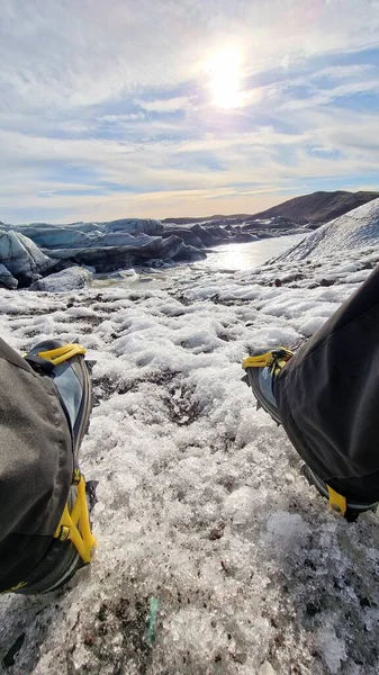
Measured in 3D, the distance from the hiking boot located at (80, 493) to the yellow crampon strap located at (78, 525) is 3.4 centimetres.
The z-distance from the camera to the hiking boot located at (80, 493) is 46.1 centimetres.
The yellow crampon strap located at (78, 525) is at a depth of 45.5 centimetres.
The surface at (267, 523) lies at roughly 47.2 centimetres from the camera.
